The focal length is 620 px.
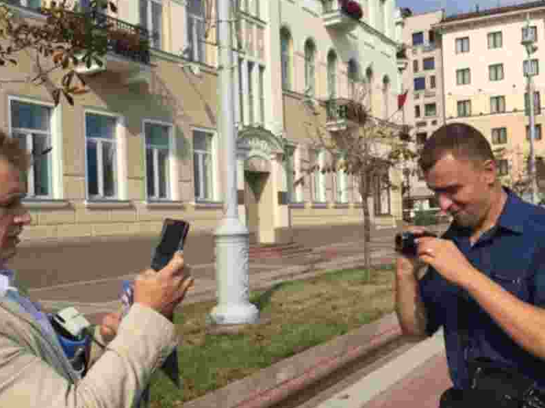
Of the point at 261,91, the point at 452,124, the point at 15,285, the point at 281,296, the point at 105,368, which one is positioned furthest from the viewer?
the point at 261,91

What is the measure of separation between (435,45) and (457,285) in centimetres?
7156

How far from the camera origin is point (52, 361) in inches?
61.7

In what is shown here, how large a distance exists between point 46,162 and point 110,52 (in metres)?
2.80

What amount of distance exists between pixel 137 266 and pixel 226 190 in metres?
7.29

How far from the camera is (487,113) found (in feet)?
196

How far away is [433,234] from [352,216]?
24.9 m

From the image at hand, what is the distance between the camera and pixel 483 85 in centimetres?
5982

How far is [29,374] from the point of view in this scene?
54.3 inches

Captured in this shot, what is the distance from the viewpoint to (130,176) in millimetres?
14972

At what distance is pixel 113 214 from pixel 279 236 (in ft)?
26.2

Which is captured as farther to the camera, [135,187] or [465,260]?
[135,187]

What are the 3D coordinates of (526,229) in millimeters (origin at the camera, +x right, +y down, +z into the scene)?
(844, 87, 2093)

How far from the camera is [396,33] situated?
33.6 m

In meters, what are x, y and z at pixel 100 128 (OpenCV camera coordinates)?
(-4.02, -1.76, 14.32)

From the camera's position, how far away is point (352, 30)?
27.6 meters

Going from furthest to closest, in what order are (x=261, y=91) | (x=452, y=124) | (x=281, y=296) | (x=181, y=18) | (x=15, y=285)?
(x=261, y=91), (x=181, y=18), (x=281, y=296), (x=452, y=124), (x=15, y=285)

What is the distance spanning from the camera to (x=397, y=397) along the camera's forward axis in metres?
5.47

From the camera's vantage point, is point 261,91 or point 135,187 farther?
point 261,91

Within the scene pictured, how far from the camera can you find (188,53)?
56.3 ft

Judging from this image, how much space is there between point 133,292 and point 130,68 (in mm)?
13354

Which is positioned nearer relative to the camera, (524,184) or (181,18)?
(181,18)

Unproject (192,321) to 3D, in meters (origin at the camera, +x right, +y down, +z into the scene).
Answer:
(-1.10, 1.62, 8.46)
